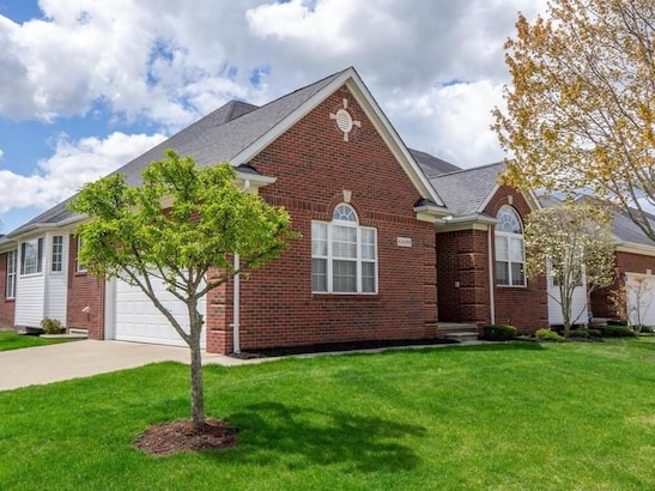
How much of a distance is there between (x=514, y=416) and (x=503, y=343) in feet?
25.7

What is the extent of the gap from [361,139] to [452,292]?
6.14 metres

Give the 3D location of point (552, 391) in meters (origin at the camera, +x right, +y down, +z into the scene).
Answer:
(3.47, 2.25, 8.87)

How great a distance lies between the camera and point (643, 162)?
809 centimetres

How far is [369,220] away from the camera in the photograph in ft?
44.5

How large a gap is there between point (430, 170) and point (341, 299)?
471 inches

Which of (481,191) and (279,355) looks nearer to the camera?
(279,355)

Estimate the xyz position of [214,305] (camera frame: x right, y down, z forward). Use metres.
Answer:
(-2.21, 1.18, 11.09)

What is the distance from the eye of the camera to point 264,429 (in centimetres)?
627

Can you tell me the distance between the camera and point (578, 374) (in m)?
10.2

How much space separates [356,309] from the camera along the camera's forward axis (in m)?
13.1

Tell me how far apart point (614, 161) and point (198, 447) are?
6.83 meters

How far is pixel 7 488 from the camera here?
4756mm

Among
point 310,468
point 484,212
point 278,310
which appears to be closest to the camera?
point 310,468

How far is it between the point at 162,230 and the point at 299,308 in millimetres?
6090

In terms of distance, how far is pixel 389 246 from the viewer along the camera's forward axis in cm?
1402

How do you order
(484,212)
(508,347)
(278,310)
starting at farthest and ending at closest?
(484,212), (508,347), (278,310)

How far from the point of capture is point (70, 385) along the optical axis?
828cm

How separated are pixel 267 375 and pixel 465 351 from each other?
5497mm

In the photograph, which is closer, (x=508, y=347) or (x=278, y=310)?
(x=278, y=310)

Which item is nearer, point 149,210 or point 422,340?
point 149,210

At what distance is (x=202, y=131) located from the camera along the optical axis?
17.9 m

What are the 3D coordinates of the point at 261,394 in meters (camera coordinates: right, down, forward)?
(-0.88, 1.98, 7.54)
